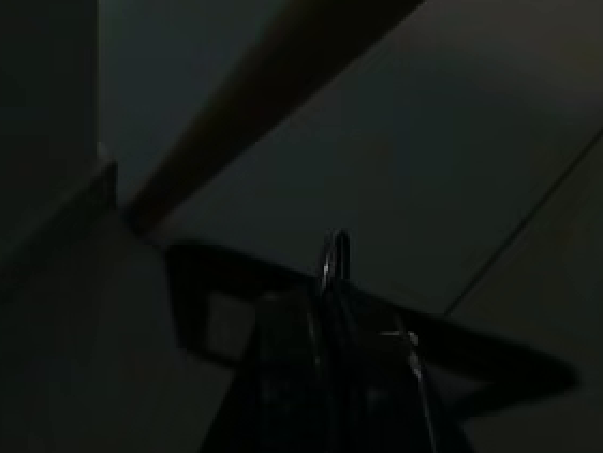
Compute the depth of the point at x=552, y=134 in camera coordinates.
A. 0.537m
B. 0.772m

B.

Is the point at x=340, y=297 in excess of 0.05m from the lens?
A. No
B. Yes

B.

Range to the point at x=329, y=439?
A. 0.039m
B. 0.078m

B.

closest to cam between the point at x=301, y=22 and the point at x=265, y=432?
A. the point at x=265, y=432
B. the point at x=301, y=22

A.

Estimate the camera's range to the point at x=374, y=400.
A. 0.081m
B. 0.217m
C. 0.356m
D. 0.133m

A.

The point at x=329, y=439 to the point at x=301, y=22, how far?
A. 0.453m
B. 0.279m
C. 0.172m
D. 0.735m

B.

